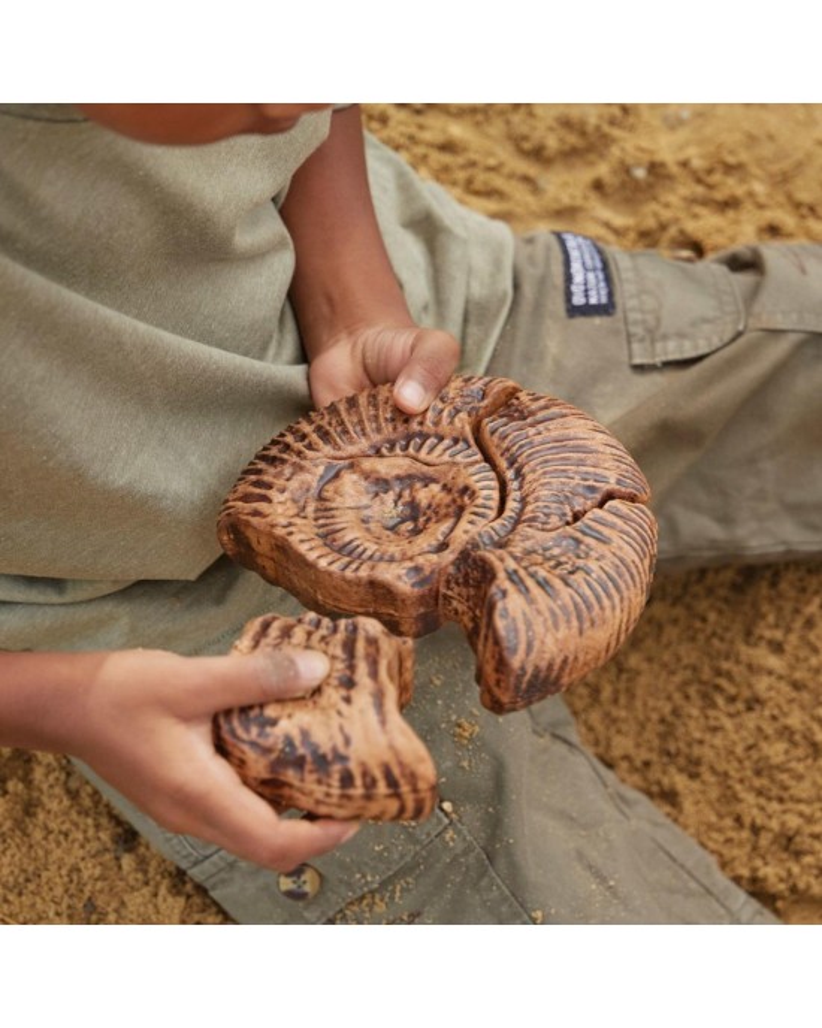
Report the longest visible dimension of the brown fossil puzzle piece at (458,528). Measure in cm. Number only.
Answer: 17.5
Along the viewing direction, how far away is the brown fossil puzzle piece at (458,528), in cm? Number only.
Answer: 69.9
